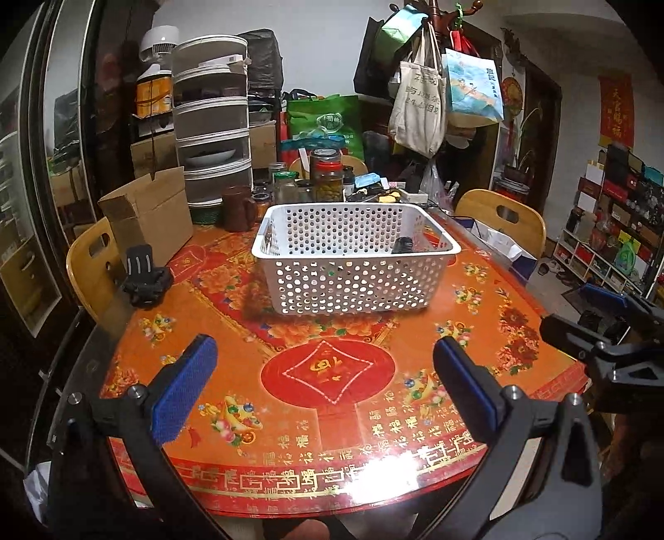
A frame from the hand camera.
Which sits closer to the camera, the spot at (418,429) or the spot at (496,118), in this frame? Answer: the spot at (418,429)
Can you tell how far the spot at (410,452) is from the camera, in mm? Answer: 214 millimetres
distance from camera to the spot at (323,335), in mm? Answer: 373 millimetres
Check whether the distance from the camera to the spot at (322,461) exceeds 130 millimetres. Answer: yes
The spot at (153,341) and the spot at (404,65): which one is nearer to the camera? Answer: the spot at (153,341)
